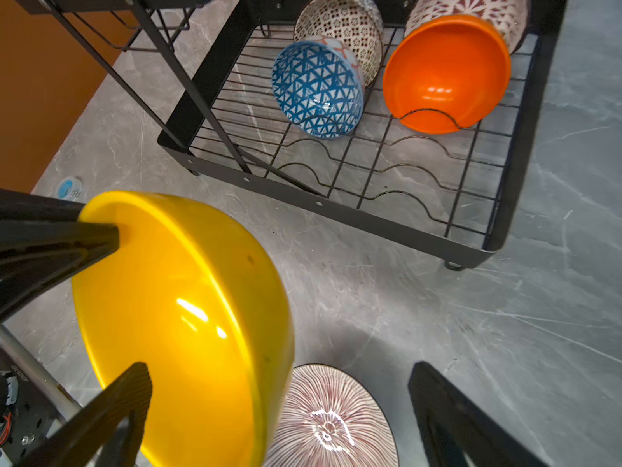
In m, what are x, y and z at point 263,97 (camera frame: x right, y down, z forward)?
(-0.080, -0.208, 0.419)

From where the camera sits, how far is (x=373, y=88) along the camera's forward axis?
36.4 cm

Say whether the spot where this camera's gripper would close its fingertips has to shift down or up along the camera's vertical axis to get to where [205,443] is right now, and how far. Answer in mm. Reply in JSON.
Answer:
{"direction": "down", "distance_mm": 42}

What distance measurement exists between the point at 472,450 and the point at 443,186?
0.284 m

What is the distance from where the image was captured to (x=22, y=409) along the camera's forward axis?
0.326m

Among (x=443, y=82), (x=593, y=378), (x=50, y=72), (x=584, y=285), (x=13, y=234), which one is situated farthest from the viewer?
(x=50, y=72)

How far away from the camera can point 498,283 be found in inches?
10.94

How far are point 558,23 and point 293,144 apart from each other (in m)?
0.298

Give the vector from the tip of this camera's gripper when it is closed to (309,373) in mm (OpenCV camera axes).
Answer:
(6, 73, 152)

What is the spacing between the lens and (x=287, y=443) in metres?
0.256

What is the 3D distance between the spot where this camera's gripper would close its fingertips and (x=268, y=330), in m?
0.025

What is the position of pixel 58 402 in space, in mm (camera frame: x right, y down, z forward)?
(-345, 214, 326)

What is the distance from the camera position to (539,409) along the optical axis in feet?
0.799

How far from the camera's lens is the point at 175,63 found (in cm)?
17.2

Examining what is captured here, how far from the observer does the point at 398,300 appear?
0.290 metres

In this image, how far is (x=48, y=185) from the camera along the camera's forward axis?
0.471m

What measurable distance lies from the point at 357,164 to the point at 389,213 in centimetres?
7.4

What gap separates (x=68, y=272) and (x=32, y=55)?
63.9 centimetres

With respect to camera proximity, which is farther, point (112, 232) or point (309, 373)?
point (309, 373)

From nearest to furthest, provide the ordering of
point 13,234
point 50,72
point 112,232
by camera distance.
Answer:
point 13,234 < point 112,232 < point 50,72

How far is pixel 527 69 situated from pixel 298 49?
0.918 feet

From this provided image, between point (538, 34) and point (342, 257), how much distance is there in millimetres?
340

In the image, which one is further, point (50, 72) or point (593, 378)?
point (50, 72)

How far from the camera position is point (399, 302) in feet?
0.947

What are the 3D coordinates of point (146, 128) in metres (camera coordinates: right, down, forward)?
(-0.312, -0.185, 0.460)

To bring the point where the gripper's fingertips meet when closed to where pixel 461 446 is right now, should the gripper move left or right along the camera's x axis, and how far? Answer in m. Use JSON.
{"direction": "right", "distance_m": 0.051}

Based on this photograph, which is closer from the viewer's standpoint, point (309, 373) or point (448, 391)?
point (448, 391)
